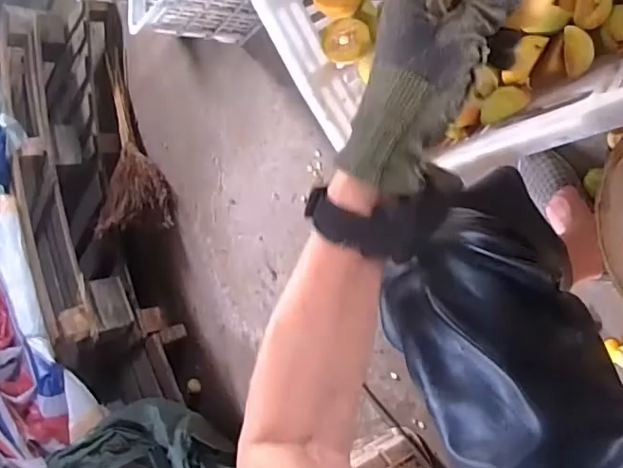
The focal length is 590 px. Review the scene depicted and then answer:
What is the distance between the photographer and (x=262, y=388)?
35.6cm

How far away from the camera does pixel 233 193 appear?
135.4 cm

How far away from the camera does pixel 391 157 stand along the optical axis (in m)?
0.322

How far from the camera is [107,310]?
1.594 meters

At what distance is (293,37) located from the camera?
1.627 ft

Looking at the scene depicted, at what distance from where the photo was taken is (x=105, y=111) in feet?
6.235

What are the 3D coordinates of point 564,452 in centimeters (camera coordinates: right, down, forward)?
(17.7, 16.8, 38.8)

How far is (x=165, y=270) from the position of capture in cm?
161.2

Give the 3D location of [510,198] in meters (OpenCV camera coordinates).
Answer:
(0.204, -0.036, 0.573)

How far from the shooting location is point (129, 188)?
161.7 cm

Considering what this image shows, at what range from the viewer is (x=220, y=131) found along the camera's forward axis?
4.502 feet
